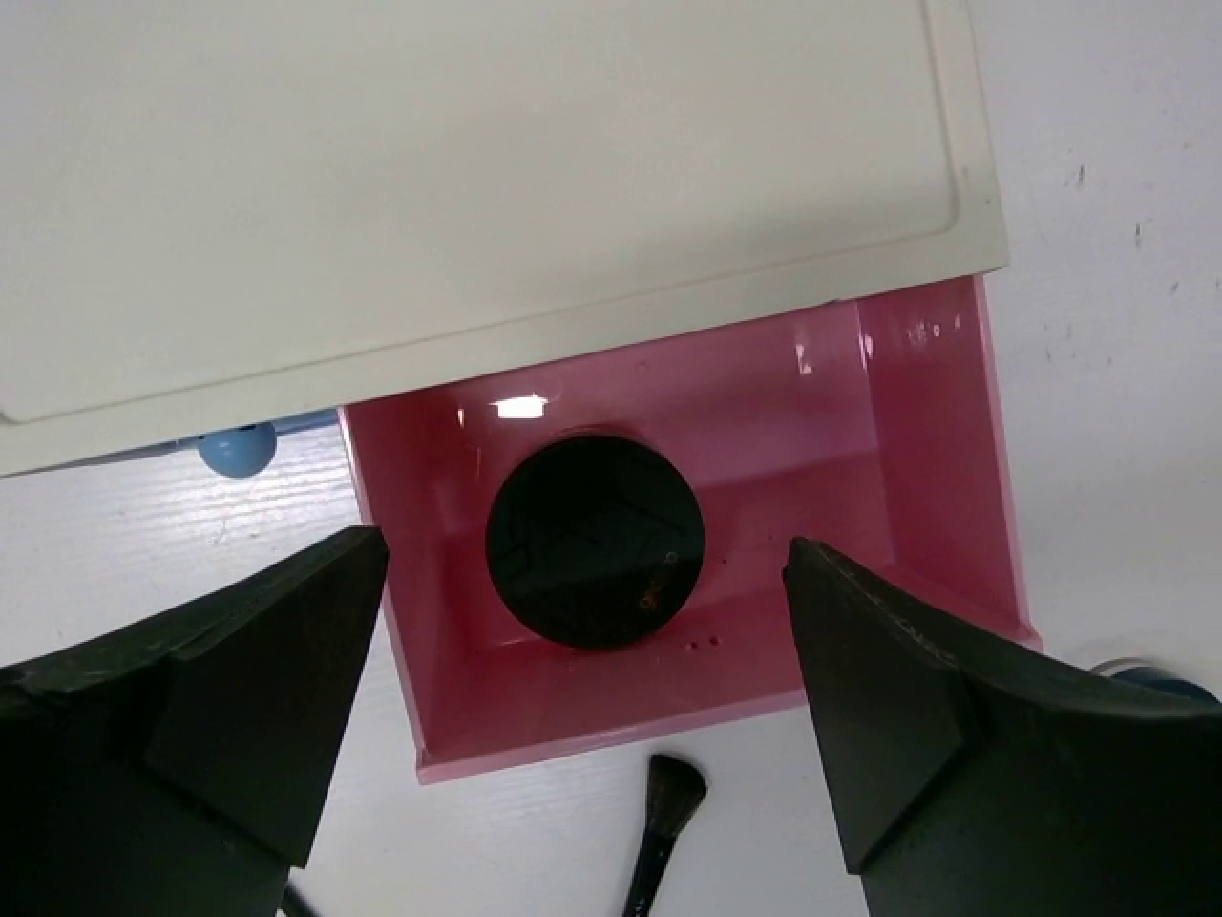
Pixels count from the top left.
**Question:** When you look at this photo, can you tell me which of the two, the flared black brush at x=676, y=791 or the round compact at x=596, y=526, is positioned farther away from the camera that took it?
**Answer:** The flared black brush

**Question:** Any idea how wide the round compact at x=596, y=526 is?
**Answer:** 5.9 cm

